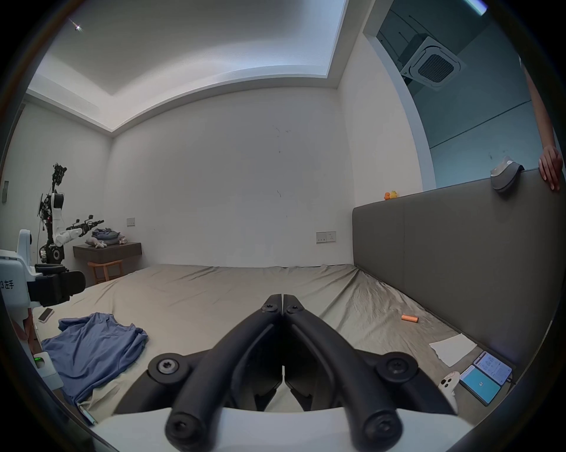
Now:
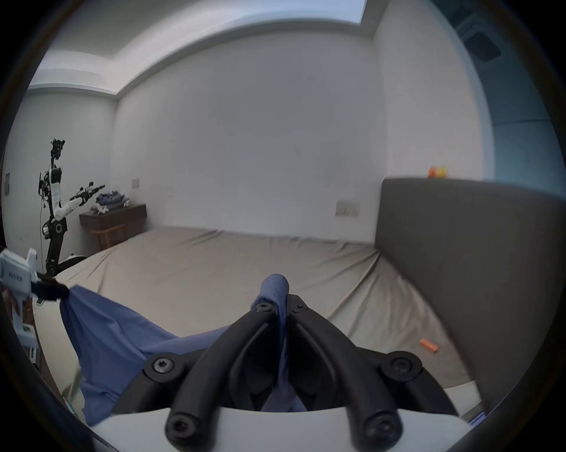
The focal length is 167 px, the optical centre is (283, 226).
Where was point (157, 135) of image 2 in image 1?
[153, 177]
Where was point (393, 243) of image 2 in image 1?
[367, 257]
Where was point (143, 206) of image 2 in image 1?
[139, 244]
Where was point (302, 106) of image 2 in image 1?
[280, 154]
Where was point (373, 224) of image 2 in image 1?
[349, 246]
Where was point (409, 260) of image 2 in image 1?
[381, 266]
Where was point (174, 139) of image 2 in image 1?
[169, 183]
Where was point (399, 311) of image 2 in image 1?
[380, 303]
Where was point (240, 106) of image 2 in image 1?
[229, 155]
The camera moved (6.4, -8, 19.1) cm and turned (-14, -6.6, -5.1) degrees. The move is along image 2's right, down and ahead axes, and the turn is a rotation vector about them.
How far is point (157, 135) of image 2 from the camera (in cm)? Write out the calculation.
Same point in image 1: (153, 177)
Lens distortion: too large to triangulate
Depth: about 119.7 cm
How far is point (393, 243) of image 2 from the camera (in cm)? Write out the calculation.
Same point in image 1: (367, 257)
Lens distortion: too large to triangulate
Depth: about 84.3 cm
